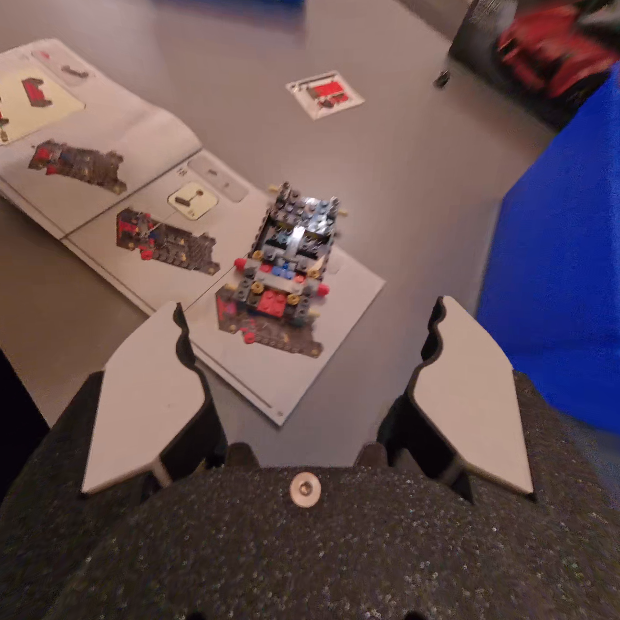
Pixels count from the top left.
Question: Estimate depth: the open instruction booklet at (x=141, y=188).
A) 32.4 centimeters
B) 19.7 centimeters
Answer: B

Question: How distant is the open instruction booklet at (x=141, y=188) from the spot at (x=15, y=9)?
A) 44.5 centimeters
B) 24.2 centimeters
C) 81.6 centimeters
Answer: B

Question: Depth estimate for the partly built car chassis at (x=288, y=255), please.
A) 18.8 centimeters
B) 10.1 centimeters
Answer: A

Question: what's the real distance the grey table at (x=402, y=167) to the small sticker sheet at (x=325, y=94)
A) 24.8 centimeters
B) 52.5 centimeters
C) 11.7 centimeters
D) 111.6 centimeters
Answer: C

